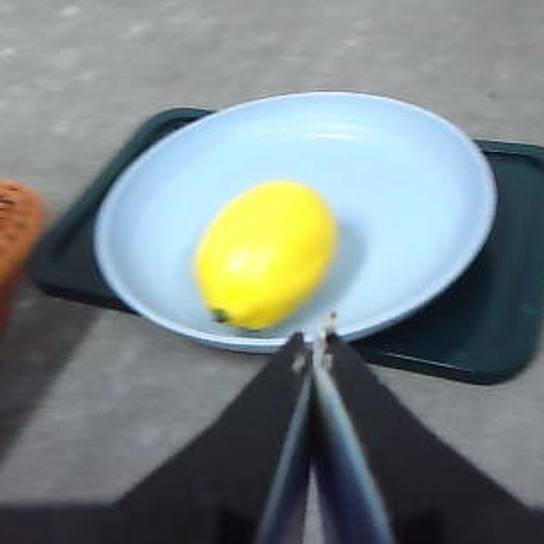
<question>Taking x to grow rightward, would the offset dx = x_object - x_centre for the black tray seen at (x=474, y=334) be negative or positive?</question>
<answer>positive</answer>
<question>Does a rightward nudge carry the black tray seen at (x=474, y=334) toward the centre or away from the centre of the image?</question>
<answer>away from the centre</answer>
